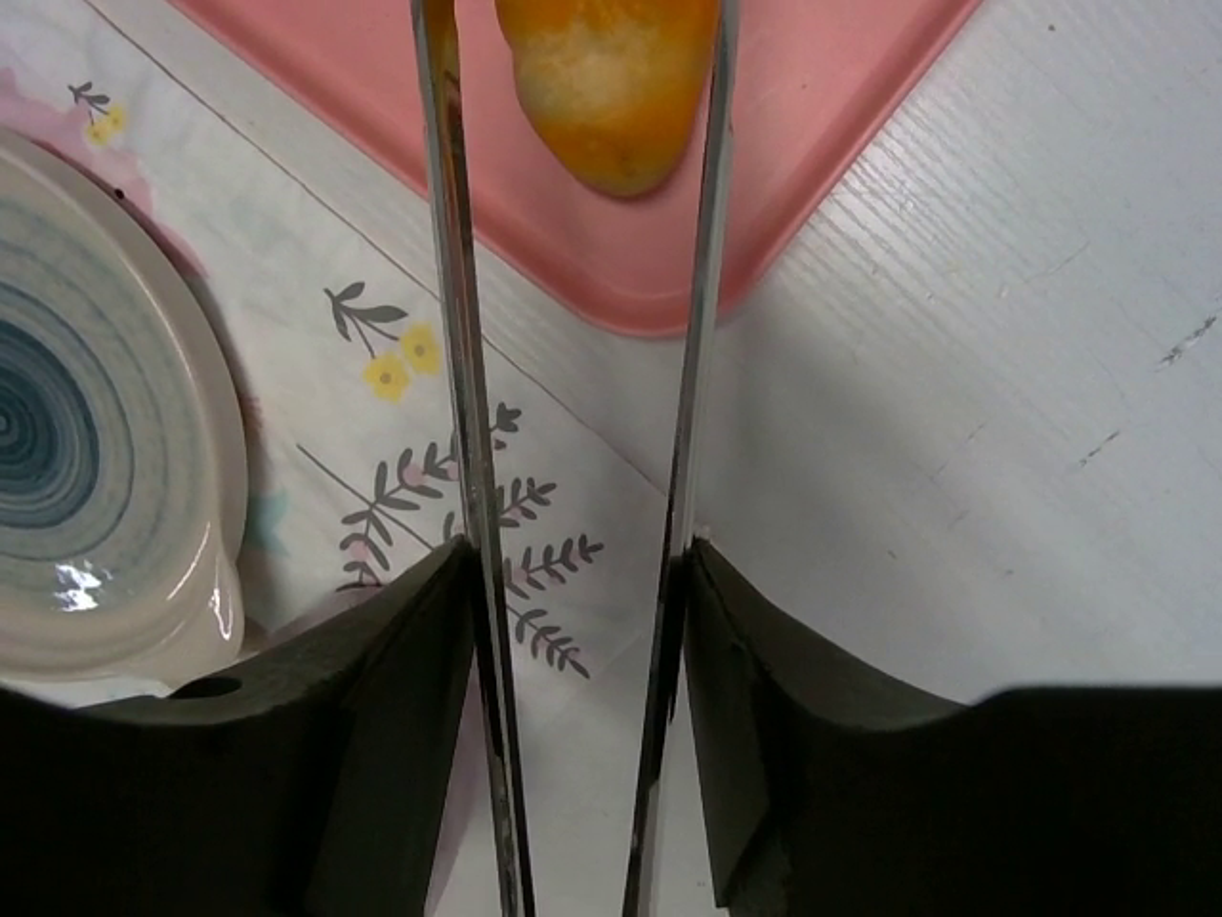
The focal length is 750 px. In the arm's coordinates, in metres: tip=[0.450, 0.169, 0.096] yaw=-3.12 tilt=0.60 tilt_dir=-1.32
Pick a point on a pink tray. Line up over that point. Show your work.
Pink tray: pixel (829, 67)
Where the gripper would land: (631, 448)
Error right in the picture ≈ 0.047 m
Error up in the picture ≈ 0.101 m
Picture right, in the arm's axes = (cos(yaw), sin(yaw)) = (cos(-3.12), sin(-3.12)) = (-1.000, -0.022)
Picture up, in the arm's axes = (-sin(yaw), cos(yaw)) = (0.022, -1.000)
Move = error right · picture right + error up · picture up = 0.047 · (-1.000, -0.022) + 0.101 · (0.022, -1.000) = (-0.045, -0.102) m
Goal = tip + move = (0.450, 0.169) + (-0.045, -0.102) = (0.405, 0.067) m
Length of the move = √((-0.045)² + (-0.102)²) = 0.111 m
Already lined up (within 0.02 m)? 0.111 ≥ 0.02, so no
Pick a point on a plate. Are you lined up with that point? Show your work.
Plate: pixel (121, 421)
Where the gripper would land: (631, 448)
Error right in the picture ≈ -0.165 m
Error up in the picture ≈ 0.003 m
Picture right, in the arm's axes = (cos(yaw), sin(yaw)) = (cos(-3.12), sin(-3.12)) = (-1.000, -0.022)
Picture up, in the arm's axes = (-sin(yaw), cos(yaw)) = (0.022, -1.000)
Move = error right · picture right + error up · picture up = -0.165 · (-1.000, -0.022) + 0.003 · (0.022, -1.000) = (0.165, 0.001) m
Goal = tip + move = (0.450, 0.169) + (0.165, 0.001) = (0.615, 0.170) m
Length of the move = √(0.165² + 0.001²) = 0.165 m
Lined up (within 0.02 m)? 0.165 ≥ 0.02, so no
